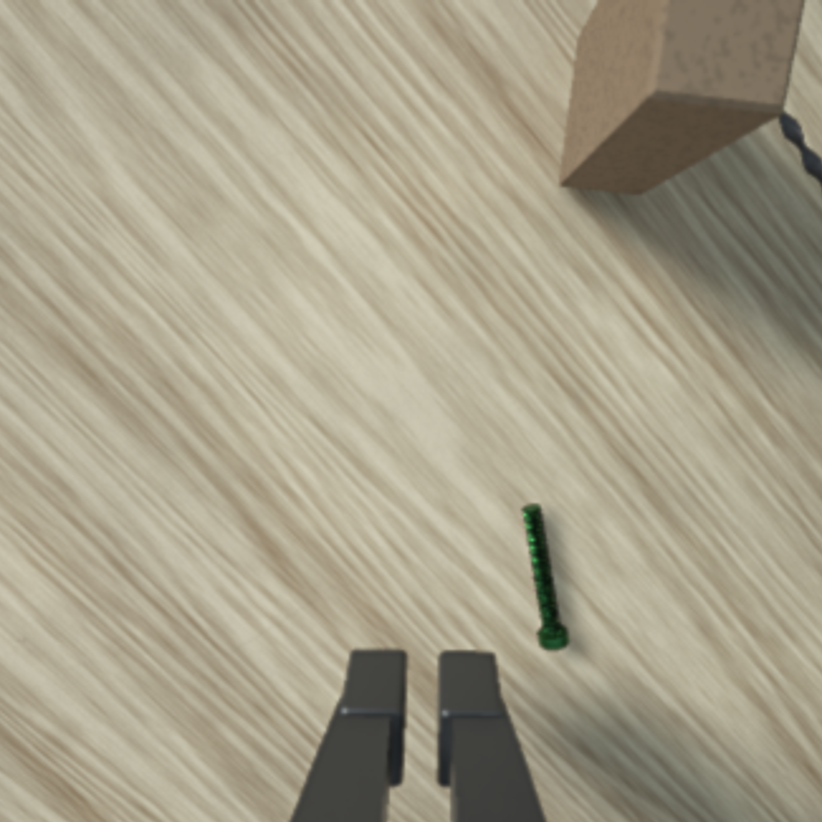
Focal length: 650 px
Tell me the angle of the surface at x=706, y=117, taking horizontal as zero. 89 deg
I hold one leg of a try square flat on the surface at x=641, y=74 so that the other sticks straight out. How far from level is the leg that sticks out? 1 deg
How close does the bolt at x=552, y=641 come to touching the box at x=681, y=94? 2.8 in
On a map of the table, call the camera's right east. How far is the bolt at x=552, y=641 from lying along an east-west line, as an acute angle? 79 deg
